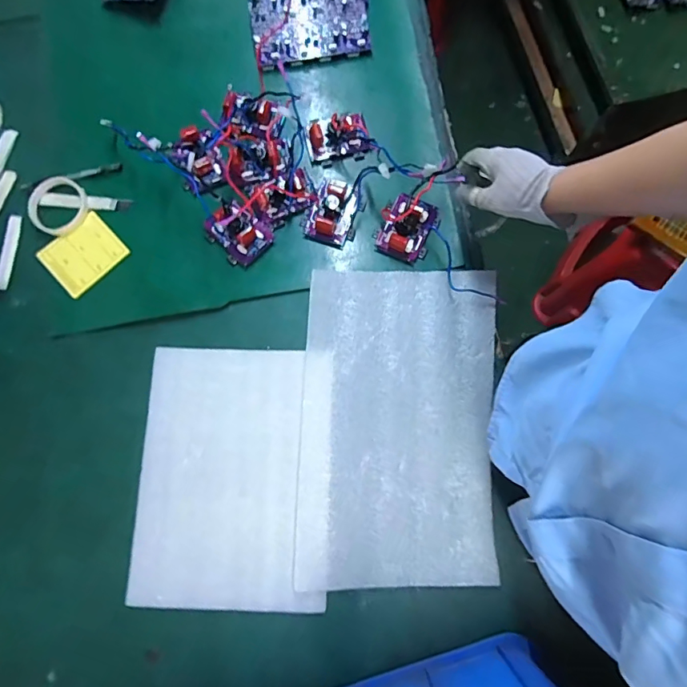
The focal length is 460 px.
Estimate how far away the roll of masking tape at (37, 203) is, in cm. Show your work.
Edges: (27, 208), (89, 208)
Physical span parallel to the image plane ≈ 9.5 cm
Span in the image = 89 − 27 = 62 px
Distance from the camera = focal length × physical span ÷ span in the image = 460 × 9.5 ÷ 62 = 70.5 cm
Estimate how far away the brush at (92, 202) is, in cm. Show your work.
Edges: (41, 199), (129, 206)
Physical span parallel to the image plane ≈ 13.6 cm
Span in the image = √((129 − 41)² + (206 − 199)²) = 88 px
Distance from the camera = focal length × physical span ÷ span in the image = 460 × 13.6 ÷ 88 = 71.1 cm
